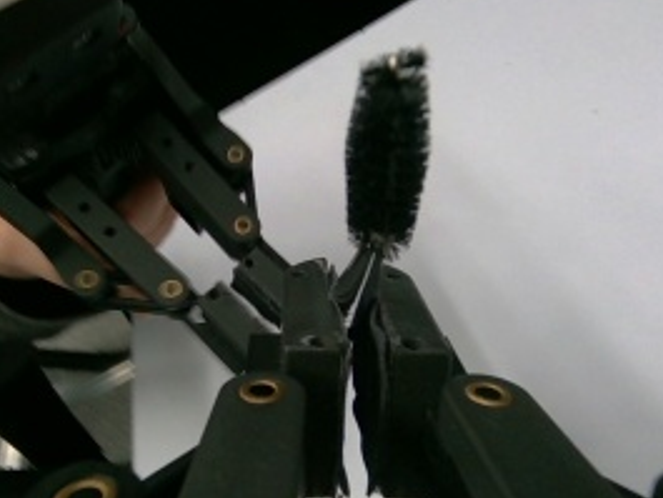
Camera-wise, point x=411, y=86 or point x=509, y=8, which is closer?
Should be point x=411, y=86.
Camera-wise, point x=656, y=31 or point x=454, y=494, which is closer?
Should be point x=454, y=494.
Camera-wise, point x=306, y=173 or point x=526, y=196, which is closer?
Should be point x=526, y=196.
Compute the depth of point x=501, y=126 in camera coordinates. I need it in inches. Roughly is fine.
The depth is 13in.
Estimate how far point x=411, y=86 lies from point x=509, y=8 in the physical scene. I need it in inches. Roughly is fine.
I get 15in.
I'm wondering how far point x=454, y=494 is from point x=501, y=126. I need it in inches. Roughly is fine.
Close to 11in.
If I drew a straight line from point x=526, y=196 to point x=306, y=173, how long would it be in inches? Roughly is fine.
Best guess: 6in.
